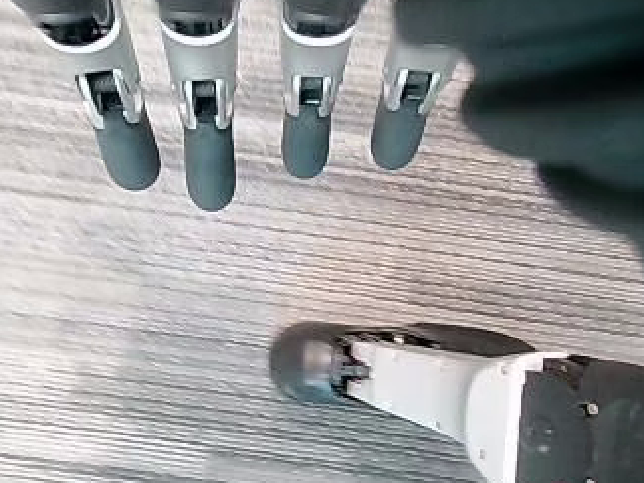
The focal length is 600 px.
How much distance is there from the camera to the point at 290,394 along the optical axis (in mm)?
459

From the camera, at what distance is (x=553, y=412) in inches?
10.18

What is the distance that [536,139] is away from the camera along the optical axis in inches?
2.88

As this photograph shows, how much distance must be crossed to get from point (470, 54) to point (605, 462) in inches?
8.13

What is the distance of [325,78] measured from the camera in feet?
0.476

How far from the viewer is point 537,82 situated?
6.8 centimetres

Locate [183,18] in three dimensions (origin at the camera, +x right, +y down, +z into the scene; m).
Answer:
(-0.023, -0.037, 0.099)

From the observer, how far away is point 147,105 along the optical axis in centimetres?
47.8

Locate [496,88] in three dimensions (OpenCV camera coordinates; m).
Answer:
(0.019, -0.017, 0.072)

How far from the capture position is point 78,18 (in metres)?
0.093

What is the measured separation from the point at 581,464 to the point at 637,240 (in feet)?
0.655

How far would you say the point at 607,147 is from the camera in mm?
67

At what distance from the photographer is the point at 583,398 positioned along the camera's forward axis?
24.5cm

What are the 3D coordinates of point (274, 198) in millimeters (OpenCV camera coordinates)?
(-40, -35, 487)
